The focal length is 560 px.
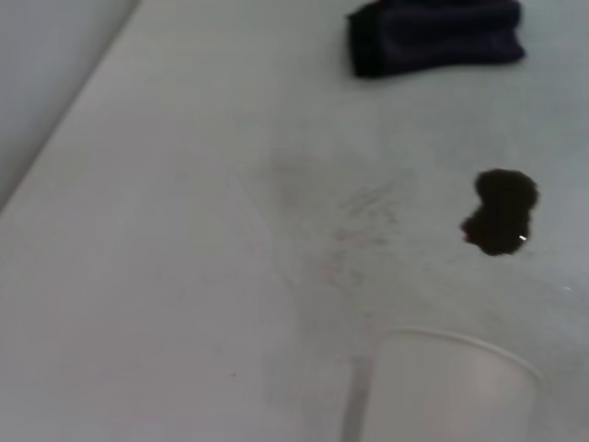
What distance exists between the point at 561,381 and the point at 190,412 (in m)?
0.20

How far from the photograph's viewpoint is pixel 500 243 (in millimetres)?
339

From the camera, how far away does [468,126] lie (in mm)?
394

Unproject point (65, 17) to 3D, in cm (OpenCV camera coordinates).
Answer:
(-19.4, -18.0, 49.3)

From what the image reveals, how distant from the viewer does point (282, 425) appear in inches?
11.92

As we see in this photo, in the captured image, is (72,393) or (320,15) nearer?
(72,393)

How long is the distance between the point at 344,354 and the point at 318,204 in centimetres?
10.7

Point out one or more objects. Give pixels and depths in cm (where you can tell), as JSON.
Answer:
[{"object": "cup", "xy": [447, 388]}, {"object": "purple rag", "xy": [432, 35], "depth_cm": 42.9}]

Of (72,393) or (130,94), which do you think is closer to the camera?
(72,393)

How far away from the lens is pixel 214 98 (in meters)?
0.46

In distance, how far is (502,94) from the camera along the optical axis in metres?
0.41

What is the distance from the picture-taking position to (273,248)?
0.37m

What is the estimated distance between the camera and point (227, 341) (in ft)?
1.10

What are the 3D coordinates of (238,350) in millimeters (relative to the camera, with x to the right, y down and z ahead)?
(-29, 75, 331)

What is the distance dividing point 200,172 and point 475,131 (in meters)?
0.20

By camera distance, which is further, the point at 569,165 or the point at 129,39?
the point at 129,39

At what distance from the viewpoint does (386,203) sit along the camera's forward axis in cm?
37.1

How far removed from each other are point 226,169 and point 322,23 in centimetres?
17.1
